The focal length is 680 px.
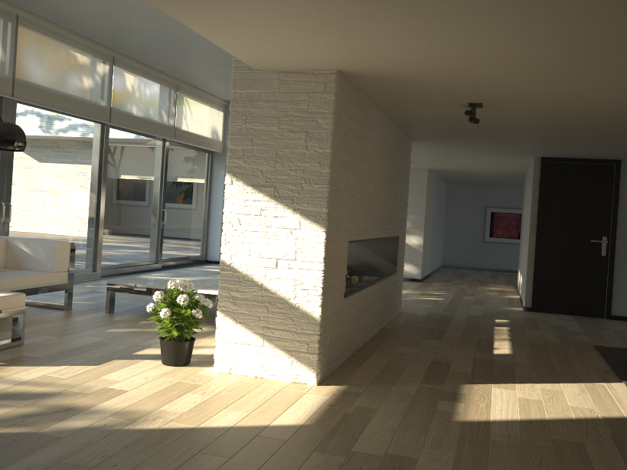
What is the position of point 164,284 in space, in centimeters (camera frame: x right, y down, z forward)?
(-141, 46, 637)

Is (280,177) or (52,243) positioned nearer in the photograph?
(280,177)

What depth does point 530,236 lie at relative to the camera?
28.4 feet

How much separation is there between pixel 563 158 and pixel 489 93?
4.32m

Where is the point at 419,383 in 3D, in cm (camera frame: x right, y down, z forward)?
(69, 97, 447)

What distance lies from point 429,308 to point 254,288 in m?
4.37

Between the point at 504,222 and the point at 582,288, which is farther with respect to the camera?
the point at 504,222

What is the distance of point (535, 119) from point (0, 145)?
163 inches

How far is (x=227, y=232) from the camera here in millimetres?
4363

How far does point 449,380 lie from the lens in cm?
460

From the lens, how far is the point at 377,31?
325 centimetres

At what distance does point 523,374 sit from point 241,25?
10.6 feet

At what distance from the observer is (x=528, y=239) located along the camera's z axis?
8.73m

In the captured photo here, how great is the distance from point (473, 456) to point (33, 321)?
4.03m

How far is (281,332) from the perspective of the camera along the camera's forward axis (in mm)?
4268

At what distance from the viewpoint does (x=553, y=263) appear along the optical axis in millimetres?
8610

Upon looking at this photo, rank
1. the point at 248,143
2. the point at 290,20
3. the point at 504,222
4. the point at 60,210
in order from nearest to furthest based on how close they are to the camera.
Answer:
the point at 290,20, the point at 248,143, the point at 60,210, the point at 504,222

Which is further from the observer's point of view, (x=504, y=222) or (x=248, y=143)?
(x=504, y=222)

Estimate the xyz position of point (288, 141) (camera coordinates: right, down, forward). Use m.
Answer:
(-0.16, -0.58, 4.24)

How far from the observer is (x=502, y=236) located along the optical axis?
51.5ft

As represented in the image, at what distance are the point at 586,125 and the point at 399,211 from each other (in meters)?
2.07

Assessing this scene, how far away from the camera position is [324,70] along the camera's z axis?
4171 mm

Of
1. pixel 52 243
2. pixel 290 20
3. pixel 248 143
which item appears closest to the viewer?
pixel 290 20
